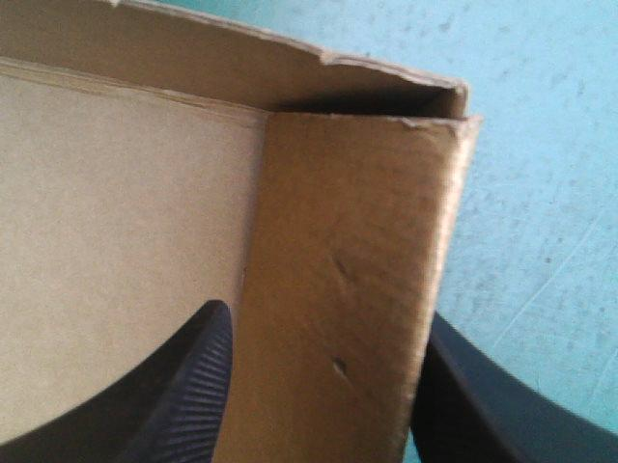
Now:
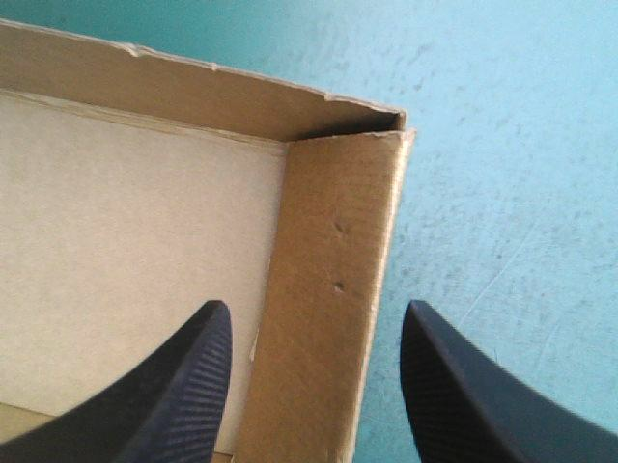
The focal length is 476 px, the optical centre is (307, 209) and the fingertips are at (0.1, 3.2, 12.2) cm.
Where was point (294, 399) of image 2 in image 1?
out of view
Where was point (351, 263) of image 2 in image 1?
[362, 338]
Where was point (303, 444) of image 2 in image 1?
out of view
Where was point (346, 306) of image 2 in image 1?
[352, 407]
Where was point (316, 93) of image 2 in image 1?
[304, 49]
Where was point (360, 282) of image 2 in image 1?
[377, 379]
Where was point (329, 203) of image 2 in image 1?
[325, 221]
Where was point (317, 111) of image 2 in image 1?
[307, 76]
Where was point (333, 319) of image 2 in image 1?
[332, 419]
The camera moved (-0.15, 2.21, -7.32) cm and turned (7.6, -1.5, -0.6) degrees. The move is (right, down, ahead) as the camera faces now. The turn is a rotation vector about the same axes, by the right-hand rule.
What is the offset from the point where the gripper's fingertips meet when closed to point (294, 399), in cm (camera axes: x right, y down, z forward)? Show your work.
Same point in image 1: out of view, so can't triangulate
Depth by eye ≈ 20.7 cm
Right of the camera = (x − centre x) × depth / focal length = (294 − 307) × 20.7 / 476 = -0.6 cm
Down from the camera = (y − centre y) × depth / focal length = (399 − 209) × 20.7 / 476 = 8.3 cm
Offset = (right, down, depth) − fingertips = (-0.6, 8.3, 20.7) − (0.1, 3.2, 12.2) = (-0.7, 5.1, 8.5) cm
Between the fingers? no
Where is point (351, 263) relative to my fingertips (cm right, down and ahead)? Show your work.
Same point in image 1: (362, 338)
Lens distortion: small
Corrected for the turn = (362, 338) rotated by (-7.6, 1.5, 0.6) degrees = (376, 410)
Disparity in y = 410 − 263 = 147 px
Pixels from centre = 410 − 209 = 201 px
Depth = (focal length × move down − pixels from centre × move ahead) / disparity = (476 × 2.21 − 201 × (-7.32)) / 147 = (1051.96 − (-1471.32)) / 147 = 2523.28 / 147 = 17.2 cm
Right of the camera = (x − centre x) × depth / focal length = (351 − 307) × 17.2 / 476 = 1.6 cm
Down from the camera = (y − centre y) × depth / focal length = (263 − 209) × 17.2 / 476 = 2.0 cm
Offset = (right, down, depth) − fingertips = (1.6, 2.0, 17.2) − (0.1, 3.2, 12.2) = (1.5, -1.2, 5.0) cm
Between the fingers? no
